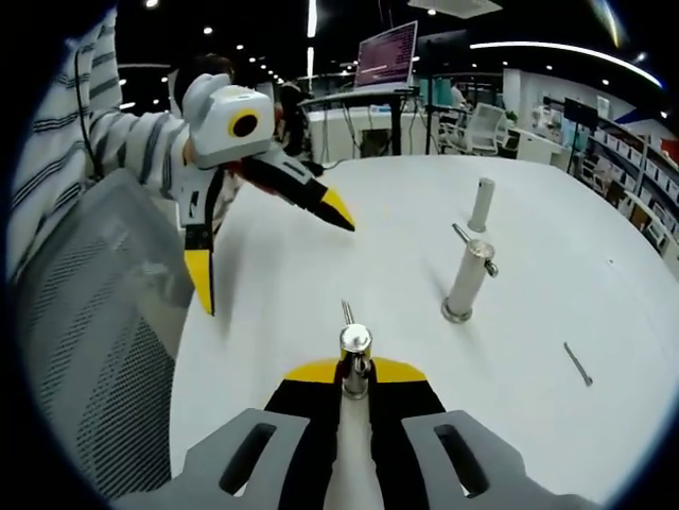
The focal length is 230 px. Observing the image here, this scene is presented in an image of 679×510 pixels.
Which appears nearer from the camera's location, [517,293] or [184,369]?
[184,369]

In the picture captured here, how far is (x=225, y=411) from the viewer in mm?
109

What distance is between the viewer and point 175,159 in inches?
6.29

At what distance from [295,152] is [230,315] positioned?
3792 mm

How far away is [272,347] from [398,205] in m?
0.243

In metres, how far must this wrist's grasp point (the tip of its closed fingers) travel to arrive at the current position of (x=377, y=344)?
0.029

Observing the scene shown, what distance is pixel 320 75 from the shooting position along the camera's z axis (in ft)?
12.741

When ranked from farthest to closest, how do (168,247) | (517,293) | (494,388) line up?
(168,247) → (517,293) → (494,388)

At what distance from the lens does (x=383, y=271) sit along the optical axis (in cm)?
20.6

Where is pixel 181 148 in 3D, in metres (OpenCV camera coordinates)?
(-0.167, -0.112, 0.157)

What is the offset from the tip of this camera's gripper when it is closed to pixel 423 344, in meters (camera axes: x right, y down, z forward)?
(0.049, -0.002, 0.020)

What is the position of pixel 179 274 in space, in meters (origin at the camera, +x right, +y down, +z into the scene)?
(-0.198, 0.017, 0.208)

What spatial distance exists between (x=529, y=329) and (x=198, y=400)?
26.6 cm

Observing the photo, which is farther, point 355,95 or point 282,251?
point 355,95

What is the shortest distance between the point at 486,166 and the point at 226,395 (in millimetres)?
658

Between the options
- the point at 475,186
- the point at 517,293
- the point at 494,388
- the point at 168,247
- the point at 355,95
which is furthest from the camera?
the point at 355,95

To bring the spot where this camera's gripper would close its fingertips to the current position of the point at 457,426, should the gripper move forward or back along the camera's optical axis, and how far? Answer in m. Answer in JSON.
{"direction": "back", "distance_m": 0.078}

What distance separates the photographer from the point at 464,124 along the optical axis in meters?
1.911

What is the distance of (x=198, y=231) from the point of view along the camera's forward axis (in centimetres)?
14.2

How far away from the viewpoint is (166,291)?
18.6 centimetres

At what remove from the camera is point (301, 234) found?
0.860 ft

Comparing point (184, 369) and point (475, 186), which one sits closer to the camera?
point (184, 369)

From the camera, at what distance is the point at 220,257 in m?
0.240

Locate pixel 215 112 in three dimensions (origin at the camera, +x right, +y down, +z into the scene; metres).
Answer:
(-0.099, -0.110, 0.118)

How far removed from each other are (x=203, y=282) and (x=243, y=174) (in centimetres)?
13.0

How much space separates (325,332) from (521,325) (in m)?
0.163

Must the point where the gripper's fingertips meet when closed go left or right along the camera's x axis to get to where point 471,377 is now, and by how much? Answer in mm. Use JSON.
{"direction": "right", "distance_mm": 78}
